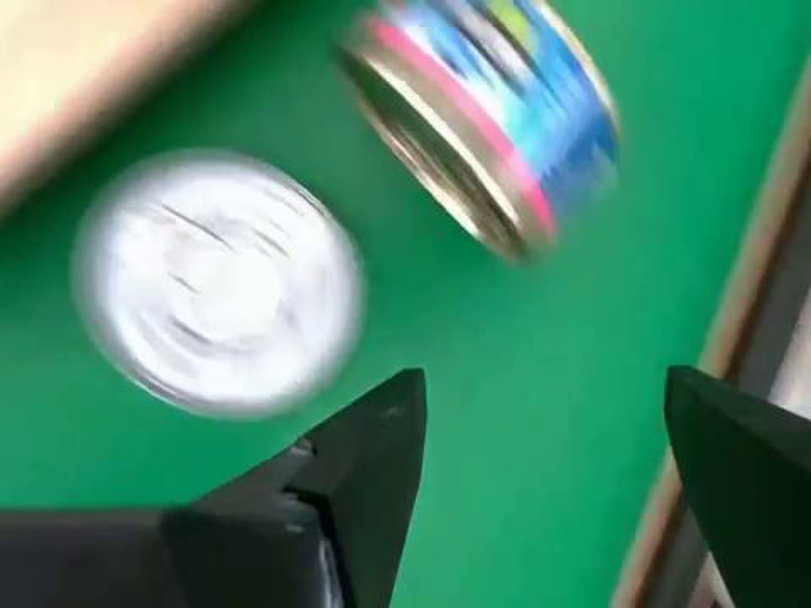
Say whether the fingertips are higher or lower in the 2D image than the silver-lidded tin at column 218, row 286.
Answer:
In the 2D image, the fingertips appear lower than the silver-lidded tin at column 218, row 286.
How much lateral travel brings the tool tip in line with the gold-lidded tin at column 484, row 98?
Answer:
Roughly 1.1 centimeters to the left.
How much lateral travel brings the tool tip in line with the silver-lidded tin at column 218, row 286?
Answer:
Roughly 10.0 centimeters to the left.
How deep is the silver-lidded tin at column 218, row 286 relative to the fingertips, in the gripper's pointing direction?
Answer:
Approximately 7.9 centimeters.
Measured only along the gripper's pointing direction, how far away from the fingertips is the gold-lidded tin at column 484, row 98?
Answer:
Approximately 4.5 centimeters.
